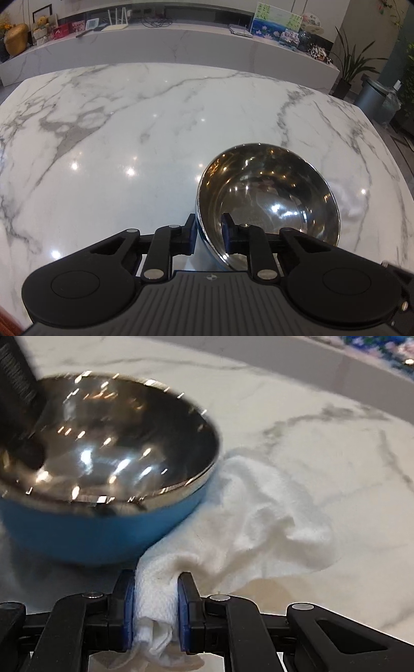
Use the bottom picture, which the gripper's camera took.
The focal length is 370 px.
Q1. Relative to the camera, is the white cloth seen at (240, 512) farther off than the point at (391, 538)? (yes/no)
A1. no

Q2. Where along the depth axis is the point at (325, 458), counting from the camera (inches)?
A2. around 14.1 in

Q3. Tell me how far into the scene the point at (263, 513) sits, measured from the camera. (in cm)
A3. around 16.3 cm

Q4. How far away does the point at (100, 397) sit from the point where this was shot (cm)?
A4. around 20.4 cm

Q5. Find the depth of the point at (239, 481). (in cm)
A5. around 17.2 cm

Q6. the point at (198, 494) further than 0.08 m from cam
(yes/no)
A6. yes

